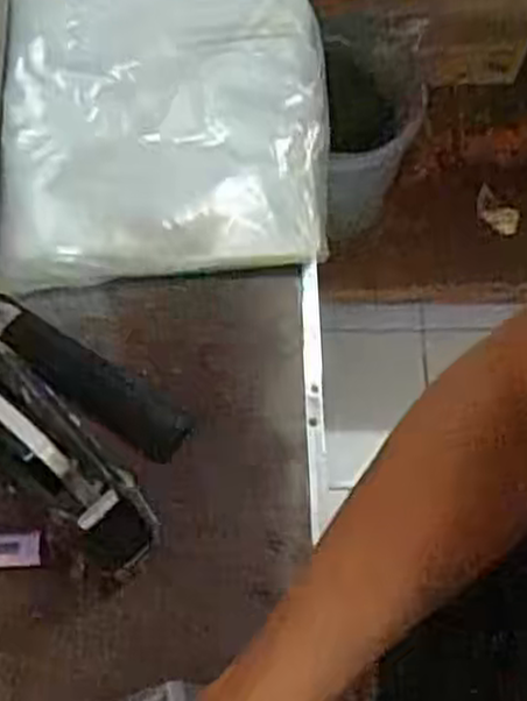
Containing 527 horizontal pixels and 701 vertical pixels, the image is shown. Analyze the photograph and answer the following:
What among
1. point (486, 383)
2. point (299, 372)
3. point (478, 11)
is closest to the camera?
point (486, 383)

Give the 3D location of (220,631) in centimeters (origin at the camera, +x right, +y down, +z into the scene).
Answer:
(-3.1, 20.7, 65.9)

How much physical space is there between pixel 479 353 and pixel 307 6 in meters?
0.535

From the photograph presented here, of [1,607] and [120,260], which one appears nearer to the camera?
[1,607]

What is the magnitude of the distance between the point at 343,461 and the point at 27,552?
0.965 m

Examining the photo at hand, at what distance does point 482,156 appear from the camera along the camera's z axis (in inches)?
59.63

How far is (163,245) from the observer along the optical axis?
0.763 meters

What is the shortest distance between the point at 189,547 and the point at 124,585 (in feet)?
0.191

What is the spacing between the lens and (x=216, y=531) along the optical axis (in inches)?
27.11

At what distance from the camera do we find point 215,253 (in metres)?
0.769

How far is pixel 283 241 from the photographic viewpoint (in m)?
0.766

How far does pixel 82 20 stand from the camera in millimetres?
860

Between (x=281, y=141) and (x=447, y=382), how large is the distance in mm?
391

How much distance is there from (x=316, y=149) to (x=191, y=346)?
19.7 centimetres

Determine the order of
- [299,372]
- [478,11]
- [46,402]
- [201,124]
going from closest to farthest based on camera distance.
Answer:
[46,402] < [299,372] < [201,124] < [478,11]

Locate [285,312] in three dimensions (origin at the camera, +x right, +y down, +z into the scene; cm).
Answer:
(1.7, -3.1, 75.9)

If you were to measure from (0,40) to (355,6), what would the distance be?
1.197ft

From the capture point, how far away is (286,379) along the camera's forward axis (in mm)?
738

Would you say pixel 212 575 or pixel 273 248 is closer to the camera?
pixel 212 575

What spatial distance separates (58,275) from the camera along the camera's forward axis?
765 millimetres

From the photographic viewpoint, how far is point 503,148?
1525mm

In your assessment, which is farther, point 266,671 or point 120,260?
point 120,260

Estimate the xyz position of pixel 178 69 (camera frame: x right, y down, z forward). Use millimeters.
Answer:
(-78, -258, 846)
